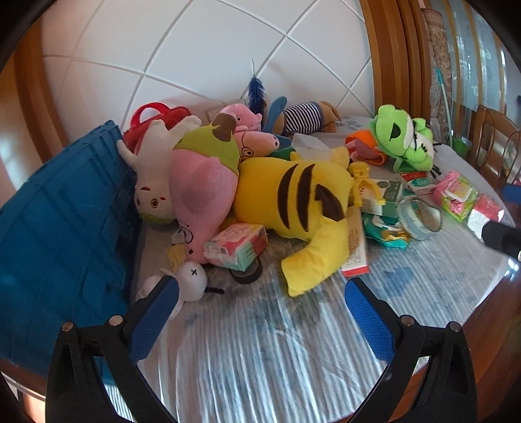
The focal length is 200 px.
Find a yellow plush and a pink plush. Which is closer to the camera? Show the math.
Yellow plush: at (299, 198), depth ≈ 28.4 cm
Pink plush: at (203, 187), depth ≈ 24.0 cm
Comparison: 24.0 < 28.4
Answer: pink plush
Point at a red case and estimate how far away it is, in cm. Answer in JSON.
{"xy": [133, 137], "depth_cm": 55.9}
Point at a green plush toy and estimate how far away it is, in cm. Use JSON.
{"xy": [404, 138], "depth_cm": 35.7}
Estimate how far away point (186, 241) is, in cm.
32.9
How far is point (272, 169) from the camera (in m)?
0.33
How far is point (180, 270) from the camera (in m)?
0.29
